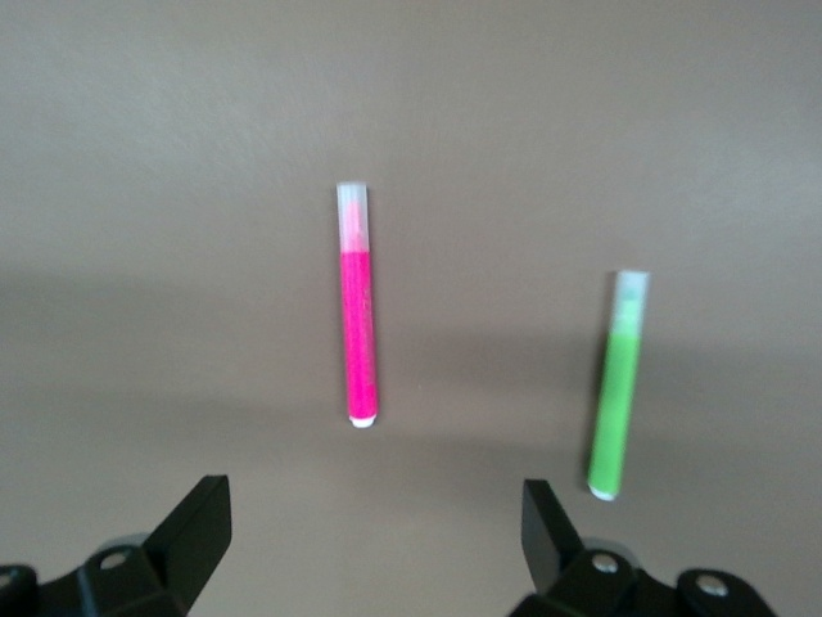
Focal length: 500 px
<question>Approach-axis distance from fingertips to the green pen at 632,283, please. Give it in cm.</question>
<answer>Roughly 11.2 cm.</answer>
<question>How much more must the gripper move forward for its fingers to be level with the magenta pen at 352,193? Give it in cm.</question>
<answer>Roughly 10.8 cm ahead of the tips.</answer>
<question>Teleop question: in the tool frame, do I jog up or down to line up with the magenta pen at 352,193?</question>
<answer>Go up.</answer>
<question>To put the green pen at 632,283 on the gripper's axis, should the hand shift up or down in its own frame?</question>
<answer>It's up in the gripper's frame.</answer>
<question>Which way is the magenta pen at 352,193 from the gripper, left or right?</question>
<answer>Left!</answer>
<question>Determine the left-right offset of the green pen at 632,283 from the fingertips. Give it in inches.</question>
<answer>5.1 in to the right, roughly.</answer>
